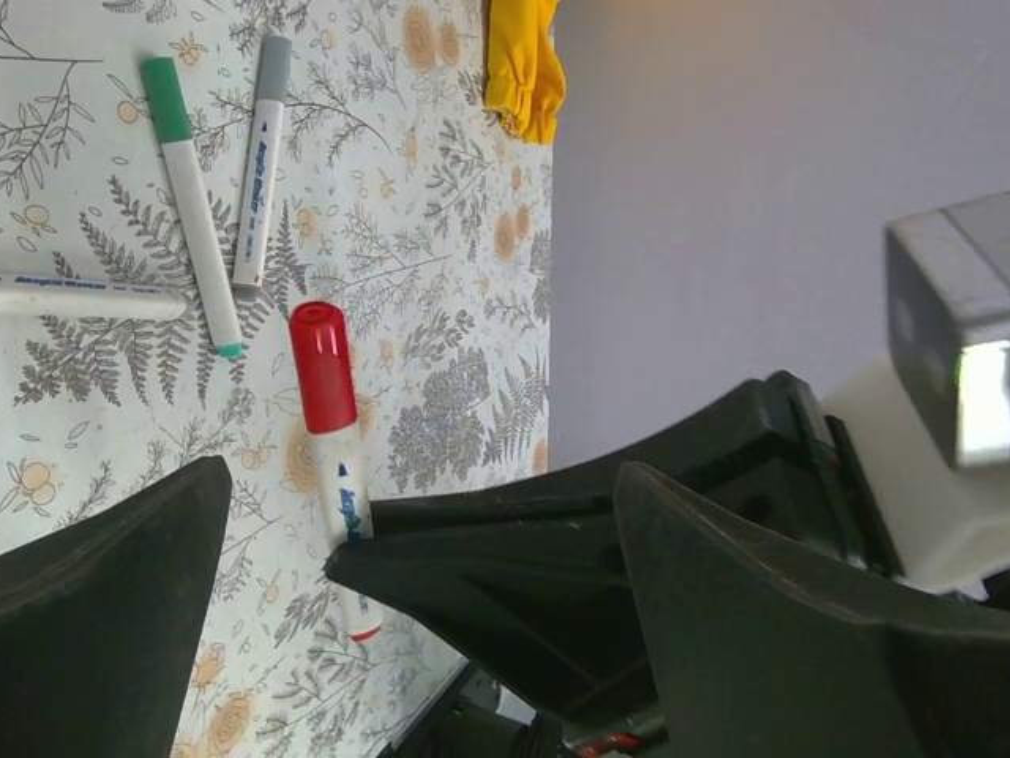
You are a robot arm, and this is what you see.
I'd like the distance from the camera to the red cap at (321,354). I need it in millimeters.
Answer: ~151mm
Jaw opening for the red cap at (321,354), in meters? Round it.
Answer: ~0.01m
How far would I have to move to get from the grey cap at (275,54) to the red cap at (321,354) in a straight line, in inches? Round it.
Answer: ~9in
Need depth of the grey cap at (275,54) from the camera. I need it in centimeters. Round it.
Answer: ~31cm
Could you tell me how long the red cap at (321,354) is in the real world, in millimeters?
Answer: ~30mm
